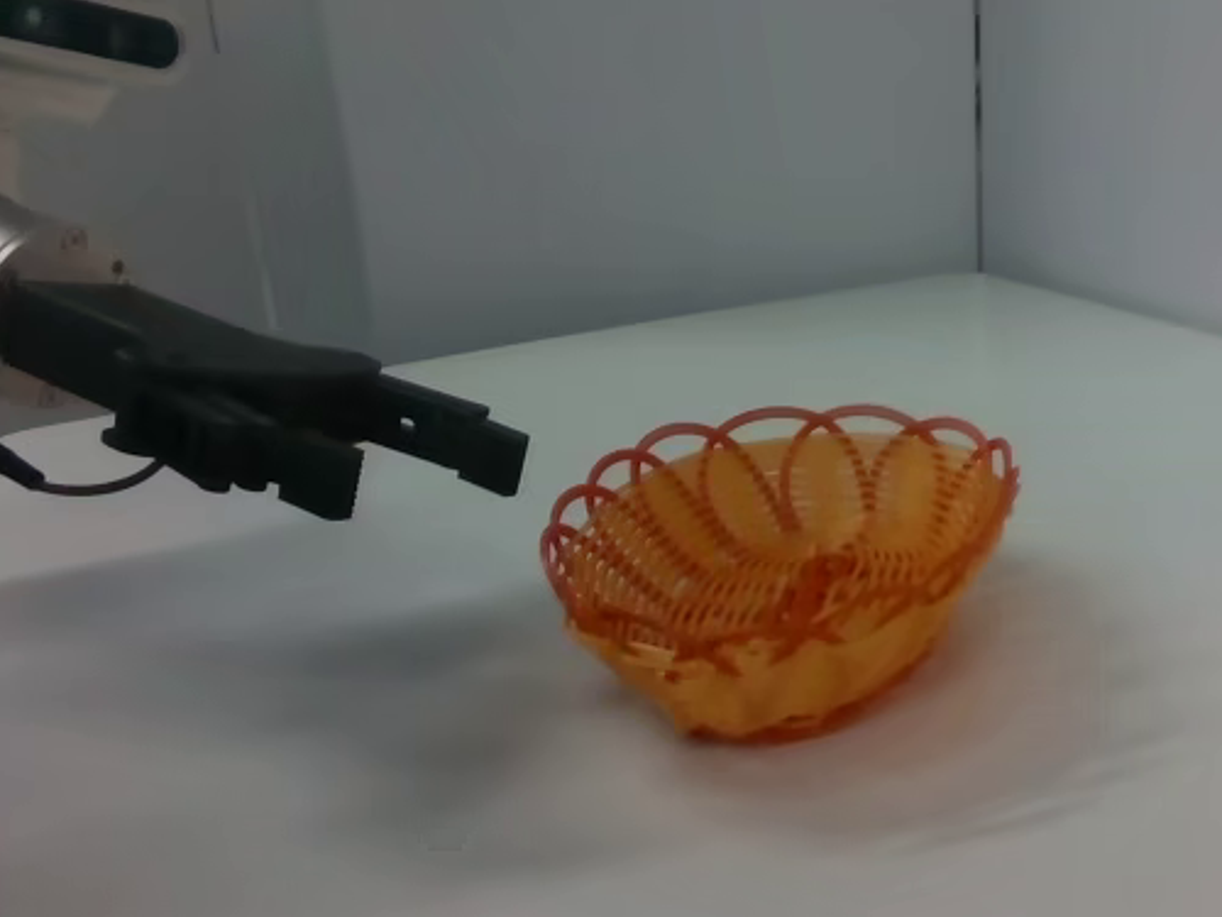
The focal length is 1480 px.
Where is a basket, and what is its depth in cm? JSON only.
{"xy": [758, 580], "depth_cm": 47.2}
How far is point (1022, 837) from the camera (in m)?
0.352
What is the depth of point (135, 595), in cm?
54.5
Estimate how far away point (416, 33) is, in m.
0.842
